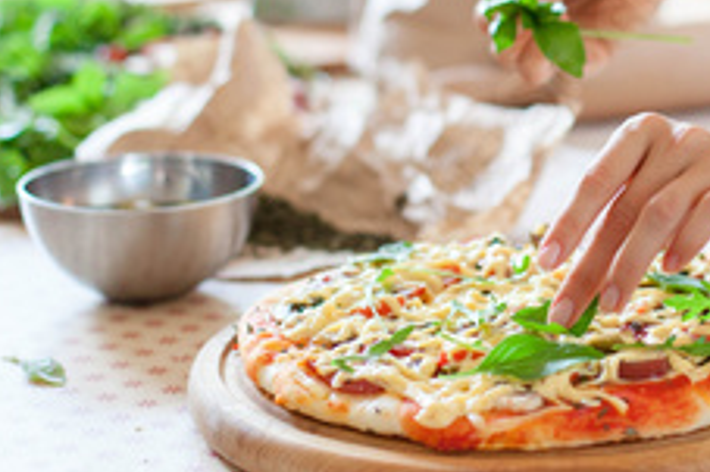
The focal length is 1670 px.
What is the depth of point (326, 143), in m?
1.351
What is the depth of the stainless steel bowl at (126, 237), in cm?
111.9
